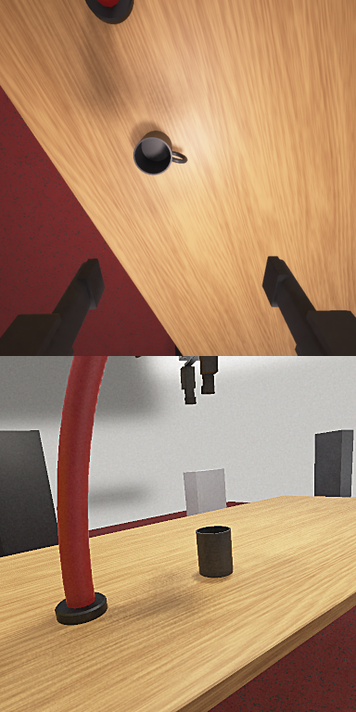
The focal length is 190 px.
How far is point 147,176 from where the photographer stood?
49.7cm

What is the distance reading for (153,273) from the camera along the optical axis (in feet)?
2.03

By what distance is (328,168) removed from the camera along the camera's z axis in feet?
1.66

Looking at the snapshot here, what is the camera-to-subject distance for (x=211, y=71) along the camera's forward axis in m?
0.41

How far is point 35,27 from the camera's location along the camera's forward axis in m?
0.38

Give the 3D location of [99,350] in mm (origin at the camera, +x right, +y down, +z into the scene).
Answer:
(-774, 1714, 1877)

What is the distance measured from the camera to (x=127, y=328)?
5.812 ft

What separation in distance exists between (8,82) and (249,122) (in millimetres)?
538

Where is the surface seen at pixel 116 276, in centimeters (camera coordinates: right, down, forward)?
(-49.4, 79.3, 153.1)

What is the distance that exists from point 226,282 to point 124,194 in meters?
0.46

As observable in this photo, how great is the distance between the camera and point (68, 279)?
152.5 centimetres

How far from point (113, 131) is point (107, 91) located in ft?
0.28

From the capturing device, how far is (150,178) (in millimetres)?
499

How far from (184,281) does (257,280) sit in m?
0.25

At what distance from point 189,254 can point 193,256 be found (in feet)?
0.05

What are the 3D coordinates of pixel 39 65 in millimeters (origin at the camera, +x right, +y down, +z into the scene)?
(-287, -234, 401)

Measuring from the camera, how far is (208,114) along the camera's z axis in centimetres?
44.7

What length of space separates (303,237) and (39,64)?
0.82 meters
